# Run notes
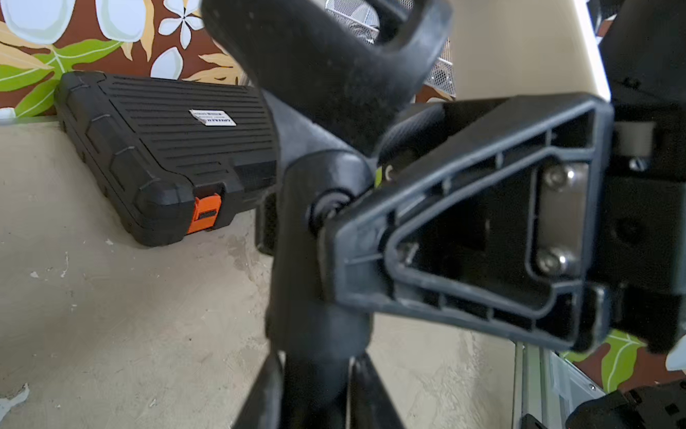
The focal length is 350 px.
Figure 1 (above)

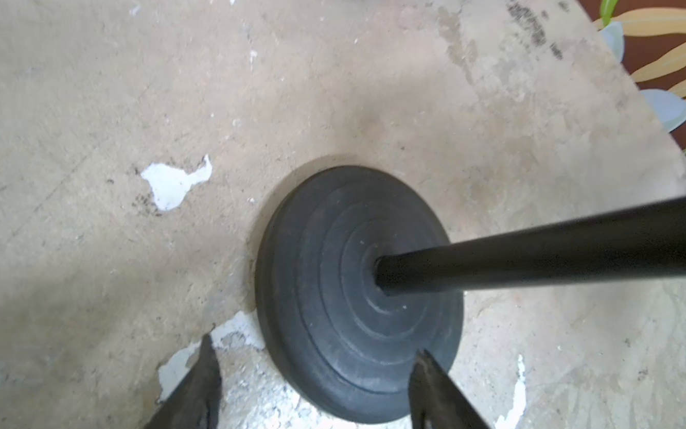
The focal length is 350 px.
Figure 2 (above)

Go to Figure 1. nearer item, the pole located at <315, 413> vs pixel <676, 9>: The pole located at <315, 413>
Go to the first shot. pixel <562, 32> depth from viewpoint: 4.2 in
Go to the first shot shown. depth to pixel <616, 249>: 4.2 in
